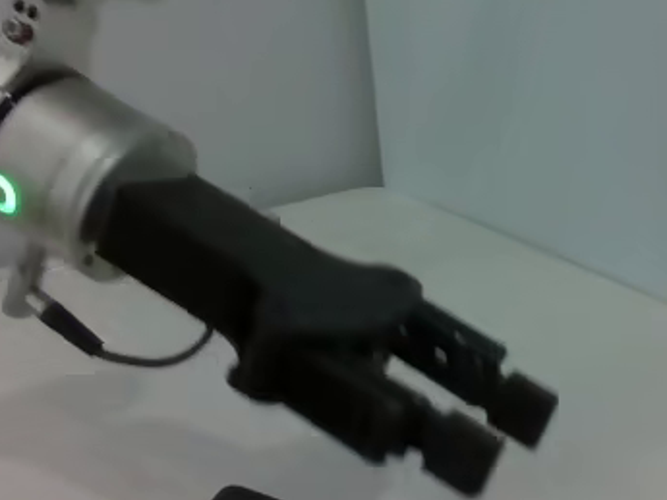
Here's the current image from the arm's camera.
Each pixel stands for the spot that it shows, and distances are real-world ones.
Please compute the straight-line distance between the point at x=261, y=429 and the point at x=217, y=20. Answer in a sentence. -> My estimate is 39.3 centimetres.
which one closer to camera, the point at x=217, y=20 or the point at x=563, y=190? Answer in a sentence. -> That would be the point at x=563, y=190.
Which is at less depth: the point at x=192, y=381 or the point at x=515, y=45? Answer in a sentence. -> The point at x=192, y=381 sits closer.
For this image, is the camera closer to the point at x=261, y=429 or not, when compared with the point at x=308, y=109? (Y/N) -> Y.
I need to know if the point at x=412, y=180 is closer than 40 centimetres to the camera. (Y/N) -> N.
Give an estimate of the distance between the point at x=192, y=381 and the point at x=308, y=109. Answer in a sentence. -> The distance is about 34.8 centimetres.
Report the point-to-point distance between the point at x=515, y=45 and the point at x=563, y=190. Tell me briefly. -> Roughly 9.2 centimetres in a straight line.
